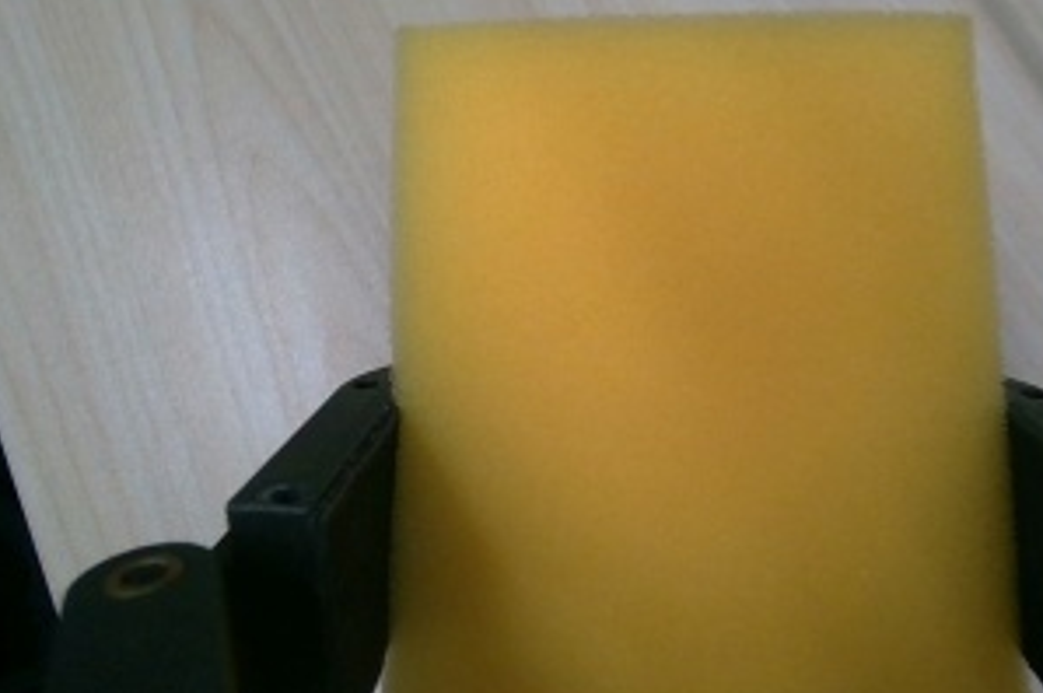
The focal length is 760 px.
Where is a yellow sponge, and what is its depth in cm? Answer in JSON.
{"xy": [701, 505], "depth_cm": 8.0}
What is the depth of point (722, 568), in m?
0.079
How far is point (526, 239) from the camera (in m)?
0.082
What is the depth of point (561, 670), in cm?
7.9
